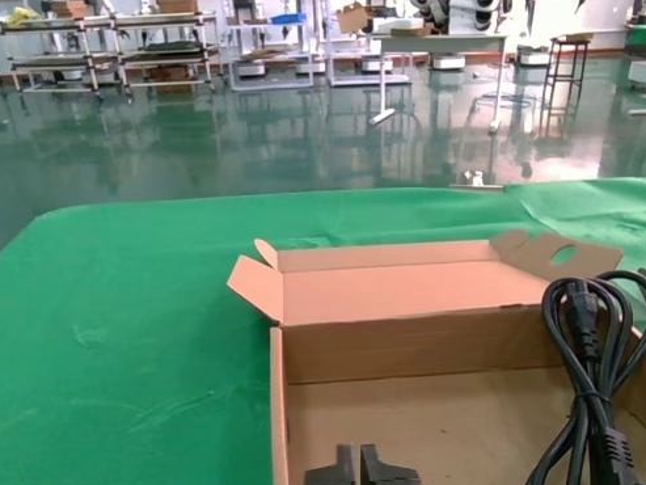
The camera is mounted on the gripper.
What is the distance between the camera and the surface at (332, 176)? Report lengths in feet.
About 9.3ft.

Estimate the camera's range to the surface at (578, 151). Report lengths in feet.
About 10.1ft.

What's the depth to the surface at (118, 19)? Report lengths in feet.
About 14.5ft.

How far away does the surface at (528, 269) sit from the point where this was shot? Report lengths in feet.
About 1.7ft.

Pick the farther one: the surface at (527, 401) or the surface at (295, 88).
The surface at (295, 88).

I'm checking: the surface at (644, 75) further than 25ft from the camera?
No.

